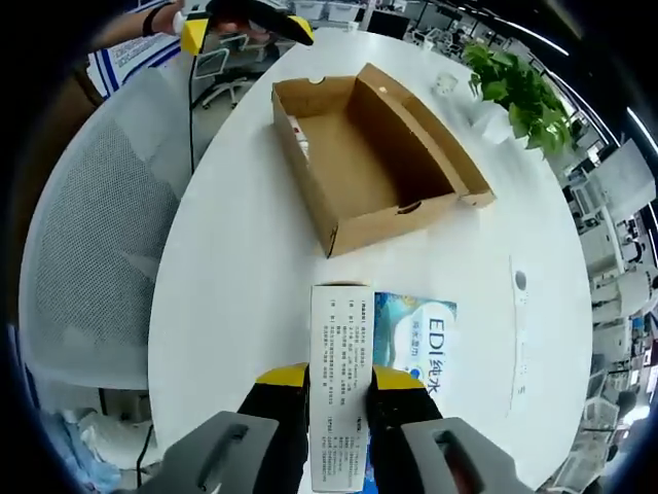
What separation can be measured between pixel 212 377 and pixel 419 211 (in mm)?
300

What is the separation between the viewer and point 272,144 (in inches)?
12.13

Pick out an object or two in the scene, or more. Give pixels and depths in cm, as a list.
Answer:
- round white table [236,268]: 24.0 cm
- blue-and-white soft tissue pack [386,355]: 18.2 cm
- open brown cardboard shoe box [360,154]: 32.1 cm

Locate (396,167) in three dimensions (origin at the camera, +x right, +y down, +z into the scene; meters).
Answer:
(0.086, -0.151, 0.303)

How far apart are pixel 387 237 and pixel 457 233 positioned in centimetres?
13.6

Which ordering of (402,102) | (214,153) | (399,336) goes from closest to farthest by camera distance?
(399,336) → (214,153) → (402,102)

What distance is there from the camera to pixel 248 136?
0.308m

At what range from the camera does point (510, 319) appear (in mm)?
282

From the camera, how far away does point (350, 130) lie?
0.339 meters

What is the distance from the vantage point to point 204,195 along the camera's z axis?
262 mm

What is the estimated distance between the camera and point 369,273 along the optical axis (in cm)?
26.6

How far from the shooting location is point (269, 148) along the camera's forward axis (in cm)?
30.4

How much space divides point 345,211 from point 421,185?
110mm

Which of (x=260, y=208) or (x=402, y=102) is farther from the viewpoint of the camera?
(x=402, y=102)

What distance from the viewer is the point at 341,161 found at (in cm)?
31.0

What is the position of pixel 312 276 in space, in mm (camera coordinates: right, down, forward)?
(-33, 13, 253)

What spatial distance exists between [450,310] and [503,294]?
0.590 ft

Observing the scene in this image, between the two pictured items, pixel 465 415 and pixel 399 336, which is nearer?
pixel 399 336
